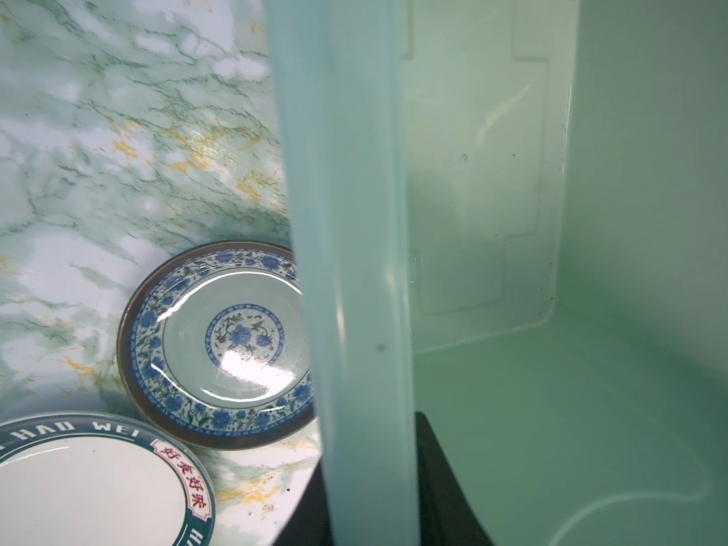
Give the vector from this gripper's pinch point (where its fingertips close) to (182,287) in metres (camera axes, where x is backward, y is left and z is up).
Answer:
(-0.118, 0.128, 0.037)

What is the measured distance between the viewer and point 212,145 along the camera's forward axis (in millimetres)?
196

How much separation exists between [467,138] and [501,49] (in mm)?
58

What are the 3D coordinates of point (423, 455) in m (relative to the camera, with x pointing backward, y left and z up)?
(-0.076, -0.015, -0.041)

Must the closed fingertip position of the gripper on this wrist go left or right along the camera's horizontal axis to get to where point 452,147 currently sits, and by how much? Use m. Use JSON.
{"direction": "right", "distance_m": 0.063}

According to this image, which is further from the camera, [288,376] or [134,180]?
[288,376]

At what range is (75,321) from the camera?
0.208 metres

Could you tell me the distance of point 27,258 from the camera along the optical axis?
0.192 m

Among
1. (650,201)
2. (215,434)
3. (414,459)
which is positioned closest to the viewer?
(414,459)

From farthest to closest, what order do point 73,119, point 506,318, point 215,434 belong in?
point 506,318 > point 215,434 > point 73,119

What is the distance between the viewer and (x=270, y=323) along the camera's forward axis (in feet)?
0.780

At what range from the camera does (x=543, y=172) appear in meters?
0.246

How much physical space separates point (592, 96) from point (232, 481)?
1.341 ft

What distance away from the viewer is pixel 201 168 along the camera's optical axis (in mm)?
199

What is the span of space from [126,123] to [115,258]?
7.9cm

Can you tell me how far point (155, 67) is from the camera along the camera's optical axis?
17.9 centimetres

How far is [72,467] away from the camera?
23.6 cm

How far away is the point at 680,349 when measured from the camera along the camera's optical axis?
0.638 ft

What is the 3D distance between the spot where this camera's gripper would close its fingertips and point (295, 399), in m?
0.179

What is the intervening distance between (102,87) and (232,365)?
184 mm

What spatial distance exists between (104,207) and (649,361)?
1.229ft

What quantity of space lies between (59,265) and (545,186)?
0.351 meters

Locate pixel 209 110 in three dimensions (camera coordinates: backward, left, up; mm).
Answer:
(-190, 96, 96)

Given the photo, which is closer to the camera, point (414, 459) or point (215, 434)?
point (414, 459)

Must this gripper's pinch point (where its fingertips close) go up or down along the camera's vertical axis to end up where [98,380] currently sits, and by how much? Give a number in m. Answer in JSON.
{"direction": "down", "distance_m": 0.023}

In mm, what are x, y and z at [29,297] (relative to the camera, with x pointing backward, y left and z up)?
(-198, 205, -14)
